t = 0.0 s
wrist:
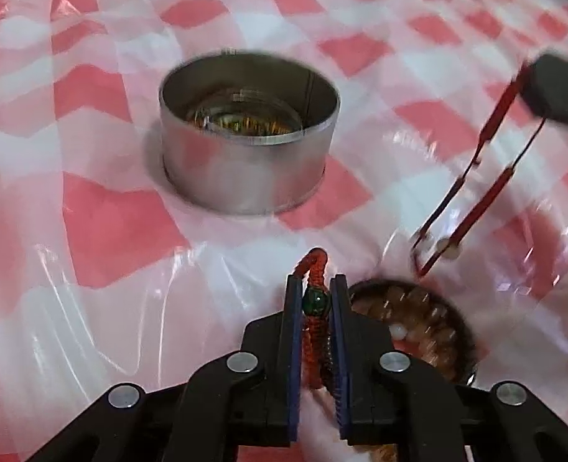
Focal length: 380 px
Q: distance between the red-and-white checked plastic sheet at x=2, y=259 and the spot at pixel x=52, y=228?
28 mm
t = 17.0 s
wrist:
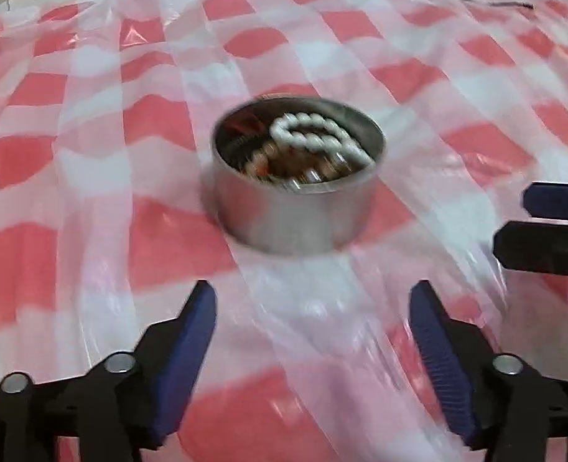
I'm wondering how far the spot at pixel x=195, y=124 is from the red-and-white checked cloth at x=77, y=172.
98 mm
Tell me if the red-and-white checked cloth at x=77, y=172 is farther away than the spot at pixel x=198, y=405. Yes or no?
yes
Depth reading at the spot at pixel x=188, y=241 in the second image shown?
200 mm
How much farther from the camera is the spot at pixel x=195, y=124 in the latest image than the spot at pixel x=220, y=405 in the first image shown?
201 mm
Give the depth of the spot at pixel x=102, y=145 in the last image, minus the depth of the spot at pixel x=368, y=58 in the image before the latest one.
-59 mm
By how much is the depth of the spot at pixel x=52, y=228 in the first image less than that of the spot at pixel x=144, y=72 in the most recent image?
159 mm
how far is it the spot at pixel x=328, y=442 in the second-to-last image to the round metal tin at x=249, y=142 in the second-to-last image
129 mm
